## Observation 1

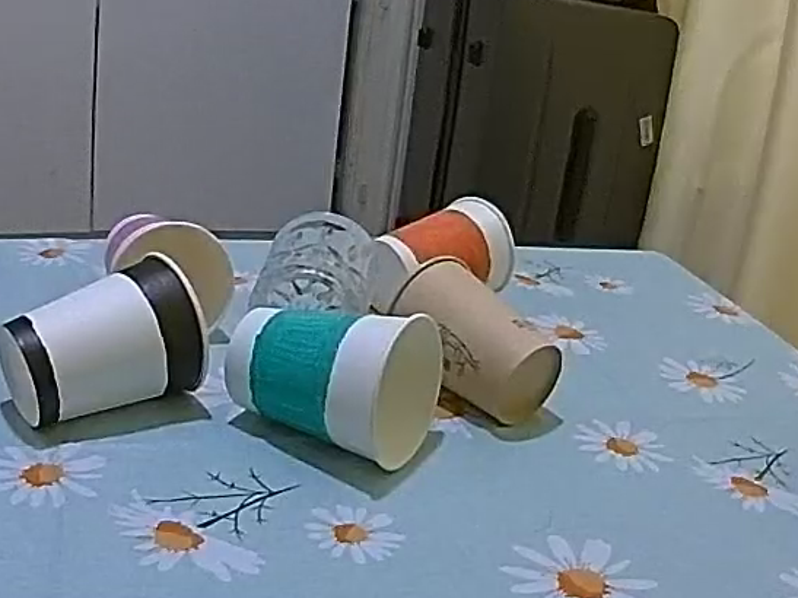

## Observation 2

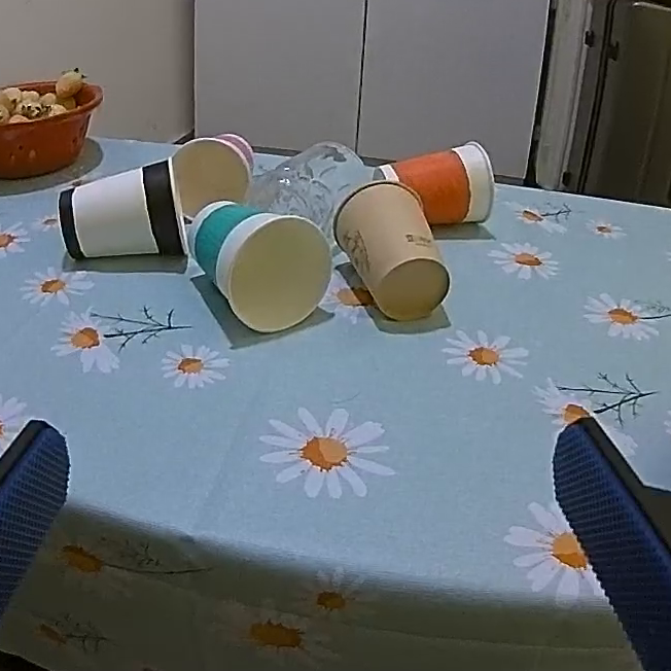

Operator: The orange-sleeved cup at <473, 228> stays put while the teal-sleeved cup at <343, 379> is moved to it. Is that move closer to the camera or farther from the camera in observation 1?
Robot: farther
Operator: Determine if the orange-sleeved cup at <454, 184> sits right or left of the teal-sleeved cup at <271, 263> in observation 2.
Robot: right
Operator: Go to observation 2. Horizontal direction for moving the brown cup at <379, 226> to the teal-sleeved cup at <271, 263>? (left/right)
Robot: left
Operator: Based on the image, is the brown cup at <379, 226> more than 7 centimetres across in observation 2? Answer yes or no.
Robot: No.
